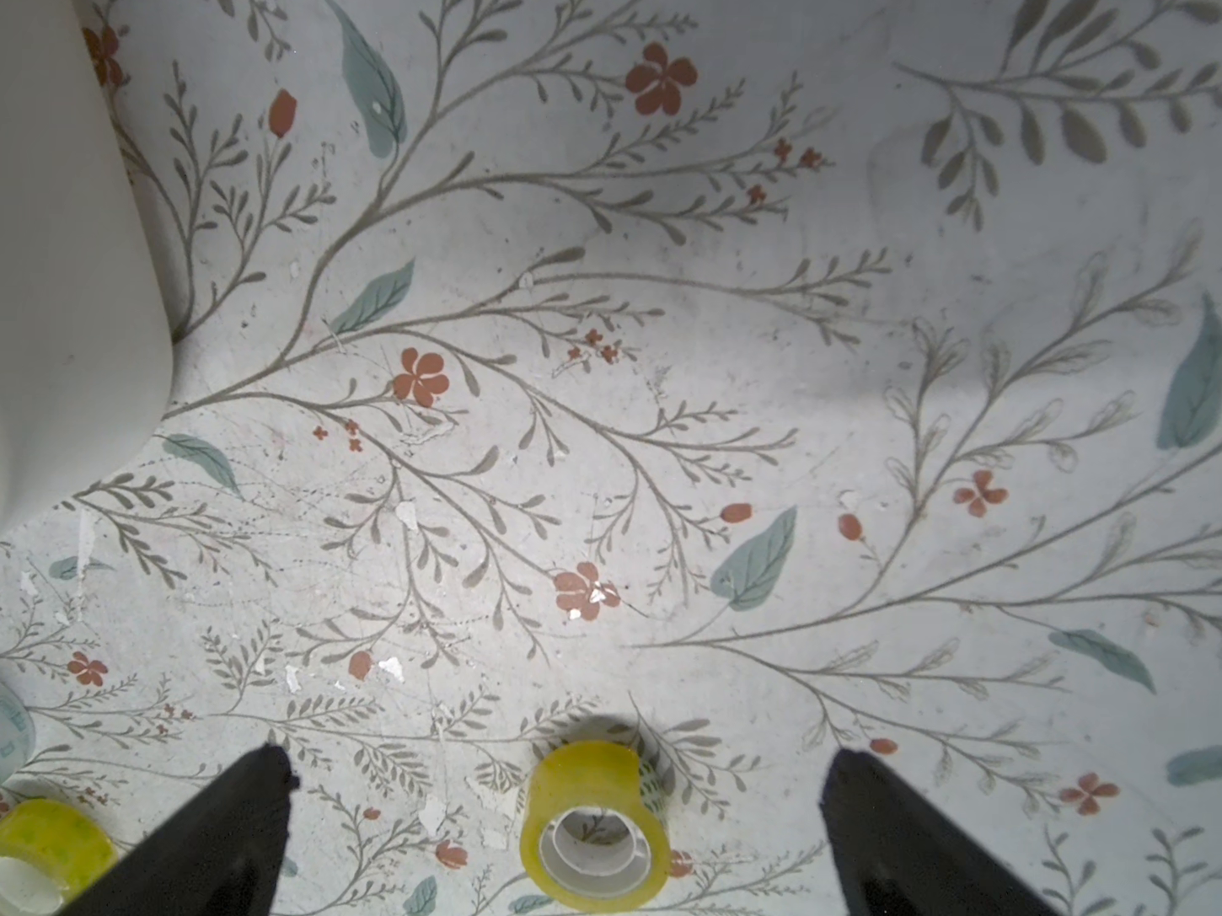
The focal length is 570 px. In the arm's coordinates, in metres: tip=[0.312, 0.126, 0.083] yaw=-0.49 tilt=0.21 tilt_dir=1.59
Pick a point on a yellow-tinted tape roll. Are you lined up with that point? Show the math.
Yellow-tinted tape roll: at (602, 873)
Where the gripper would land: (596, 562)
Gap right in the image ≈ 0.004 m
Gap up in the image ≈ -0.100 m
Image right, in the arm's axes = (cos(yaw), sin(yaw)) = (cos(-0.49), sin(-0.49)) = (0.882, -0.471)
Image up, in the arm's axes = (-sin(yaw), cos(yaw)) = (0.471, 0.882)
Move = gap right · image right + gap up · image up = 0.004 · (0.882, -0.471) + (-0.100) · (0.471, 0.882) = (-0.044, -0.090) m
Target = tip + move = (0.312, 0.126) + (-0.044, -0.090) = (0.268, 0.036) m
Distance to move = √((-0.044)² + (-0.090)²) = 0.100 m
Lined up (within 0.02 m)? 0.100 ≥ 0.02, so no
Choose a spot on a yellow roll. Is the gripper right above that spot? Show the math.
Yellow roll: at (45, 852)
Where the gripper would land: (596, 562)
Gap right in the image ≈ -0.204 m
Gap up in the image ≈ -0.118 m
Image right, in the arm's axes = (cos(yaw), sin(yaw)) = (cos(-0.49), sin(-0.49)) = (0.882, -0.471)
Image up, in the arm's axes = (-sin(yaw), cos(yaw)) = (0.471, 0.882)
Move = gap right · image right + gap up · image up = -0.204 · (0.882, -0.471) + (-0.118) · (0.471, 0.882) = (-0.236, -0.008) m
Target = tip + move = (0.312, 0.126) + (-0.236, -0.008) = (0.076, 0.118) m
Distance to move = √((-0.236)² + (-0.008)²) = 0.236 m
Lined up (within 0.02 m)? 0.236 ≥ 0.02, so no
